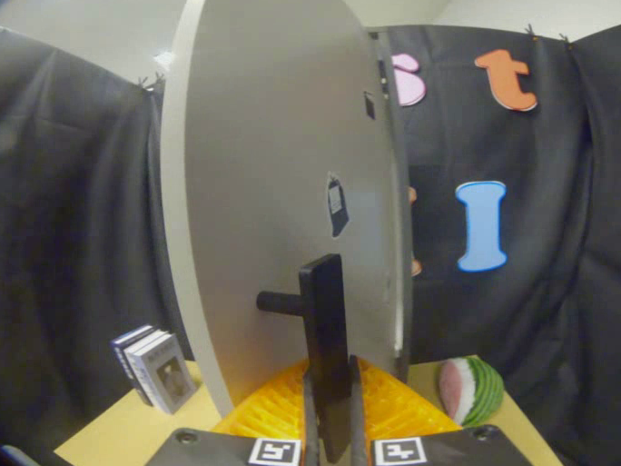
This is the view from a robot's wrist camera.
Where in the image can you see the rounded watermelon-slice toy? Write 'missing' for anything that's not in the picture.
470,391

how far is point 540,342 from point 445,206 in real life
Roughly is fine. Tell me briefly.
It comes to 30 in.

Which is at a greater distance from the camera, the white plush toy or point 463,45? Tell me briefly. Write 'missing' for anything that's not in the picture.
missing

